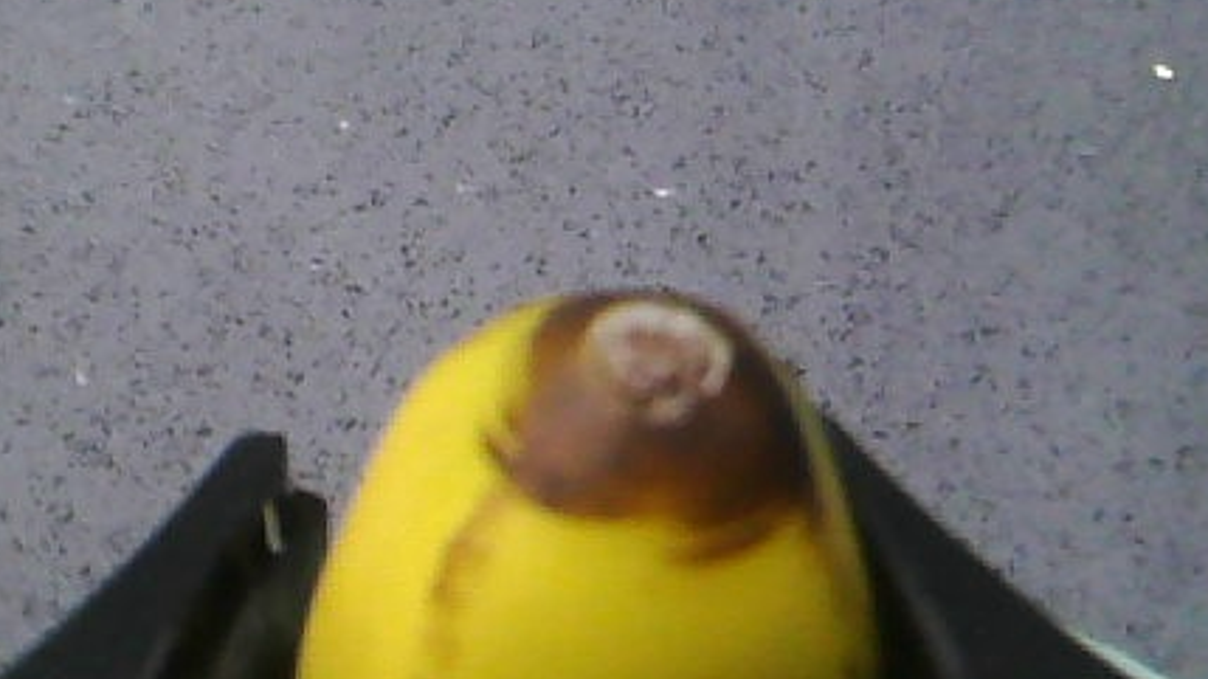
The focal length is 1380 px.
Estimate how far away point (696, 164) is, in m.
0.360
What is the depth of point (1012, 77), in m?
0.366
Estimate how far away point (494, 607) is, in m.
0.074
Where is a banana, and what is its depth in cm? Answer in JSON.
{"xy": [589, 635], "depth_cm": 7.3}
